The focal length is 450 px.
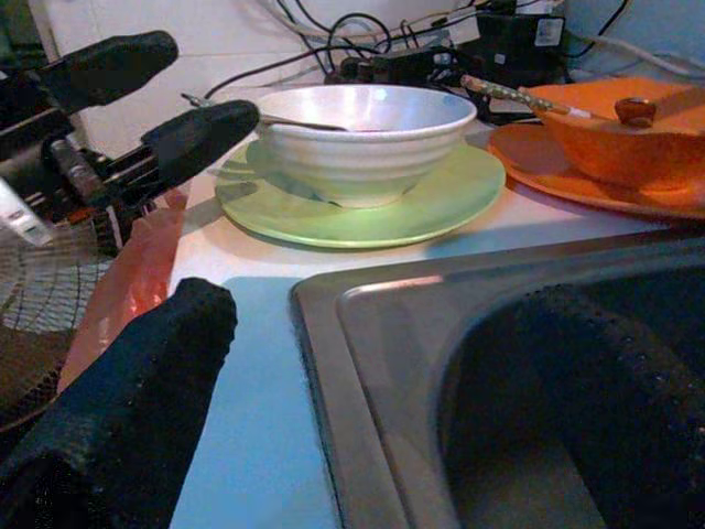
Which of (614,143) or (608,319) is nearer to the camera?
(608,319)

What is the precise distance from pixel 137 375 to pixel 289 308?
0.529 feet

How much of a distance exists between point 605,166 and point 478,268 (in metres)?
0.164

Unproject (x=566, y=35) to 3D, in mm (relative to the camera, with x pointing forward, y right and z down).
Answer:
(642, 311, -329)

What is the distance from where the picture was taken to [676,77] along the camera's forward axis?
0.485 m

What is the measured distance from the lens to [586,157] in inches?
13.31

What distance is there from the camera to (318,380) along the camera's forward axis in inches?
7.10

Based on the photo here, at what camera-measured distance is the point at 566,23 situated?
2.124 feet

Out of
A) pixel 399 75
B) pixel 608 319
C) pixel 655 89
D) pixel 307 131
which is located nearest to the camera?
pixel 608 319

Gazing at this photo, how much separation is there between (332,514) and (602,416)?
0.302 ft

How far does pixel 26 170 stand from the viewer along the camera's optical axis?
206 millimetres

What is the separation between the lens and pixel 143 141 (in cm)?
23.0

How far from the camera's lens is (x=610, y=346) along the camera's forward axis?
0.251ft

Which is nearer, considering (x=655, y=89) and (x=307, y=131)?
(x=307, y=131)

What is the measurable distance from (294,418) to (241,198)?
0.190 meters

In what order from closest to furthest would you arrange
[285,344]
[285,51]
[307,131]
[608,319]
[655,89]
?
[608,319] < [285,344] < [307,131] < [655,89] < [285,51]

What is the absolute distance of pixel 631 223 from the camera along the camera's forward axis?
0.301 meters

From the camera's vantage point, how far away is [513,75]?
24.92 inches

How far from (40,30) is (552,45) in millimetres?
752

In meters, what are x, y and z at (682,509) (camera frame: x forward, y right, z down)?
(0.061, 0.045, 0.034)

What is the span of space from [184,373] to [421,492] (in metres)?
0.097

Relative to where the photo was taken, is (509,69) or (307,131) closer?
(307,131)

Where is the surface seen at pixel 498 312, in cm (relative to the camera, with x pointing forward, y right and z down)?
(22.6, 7.4, 2.6)
